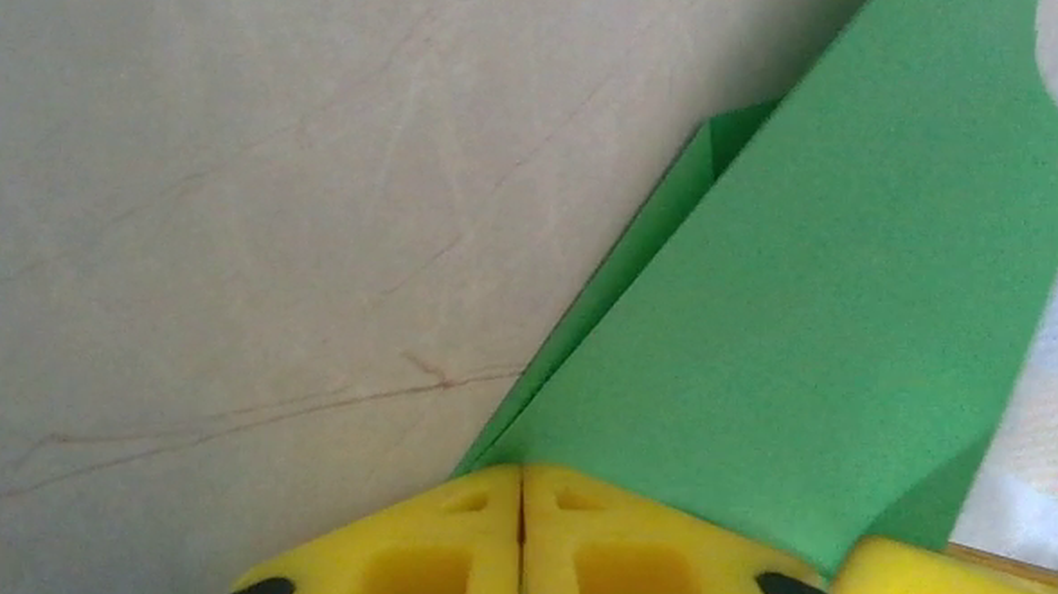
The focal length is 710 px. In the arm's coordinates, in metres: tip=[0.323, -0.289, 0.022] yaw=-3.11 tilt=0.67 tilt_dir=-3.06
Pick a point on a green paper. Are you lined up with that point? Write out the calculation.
Green paper: at (801, 371)
Spot straight below the gripper: (509, 492)
Error right in the image ≈ 0.044 m
Error up in the image ≈ 0.009 m
Image right, in the arm's axes = (cos(yaw), sin(yaw)) = (cos(-3.11), sin(-3.11)) = (-1.000, -0.032)
Image up, in the arm's axes = (-sin(yaw), cos(yaw)) = (0.032, -1.000)
Move = error right × image right + error up × image up = 0.044 × (-1.000, -0.032) + 0.009 × (0.032, -1.000) = (-0.044, -0.010) m
New position = tip + move = (0.323, -0.289) + (-0.044, -0.010) = (0.279, -0.299) m
Length of the move = √((-0.044)² + (-0.010)²) = 0.045 m
Lined up (within 0.02 m)? 0.045 ≥ 0.02, so no
